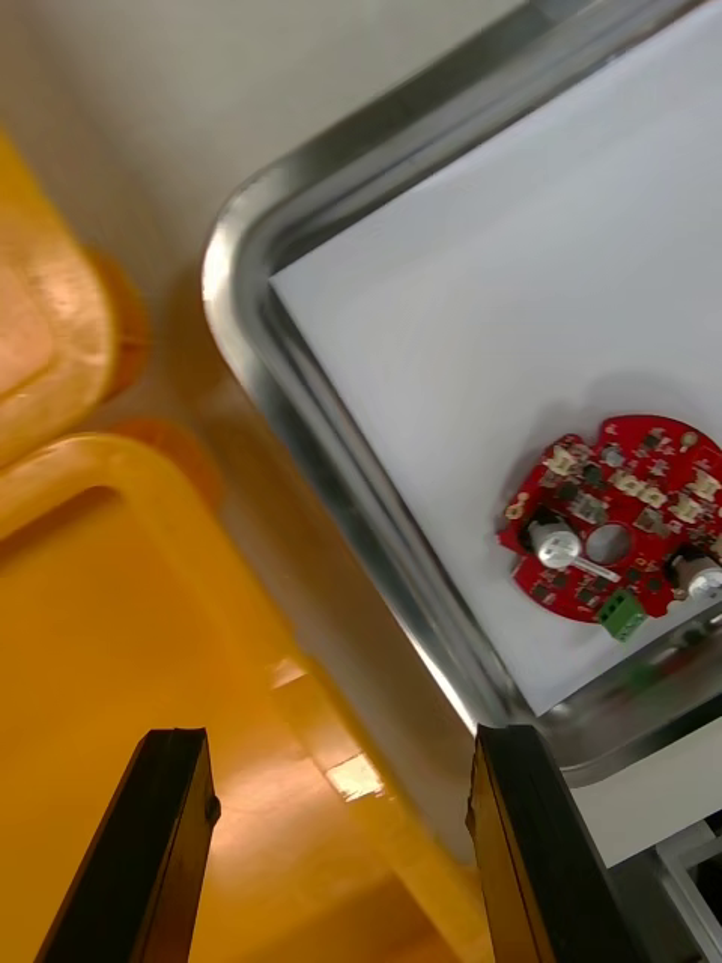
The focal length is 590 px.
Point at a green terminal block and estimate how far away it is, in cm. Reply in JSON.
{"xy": [623, 613], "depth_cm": 23.3}
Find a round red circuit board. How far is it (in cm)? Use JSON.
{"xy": [662, 486], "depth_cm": 22.3}
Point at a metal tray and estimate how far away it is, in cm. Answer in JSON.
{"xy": [289, 208], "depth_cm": 17.7}
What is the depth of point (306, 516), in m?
0.226
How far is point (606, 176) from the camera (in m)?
0.205
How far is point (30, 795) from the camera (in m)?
0.246
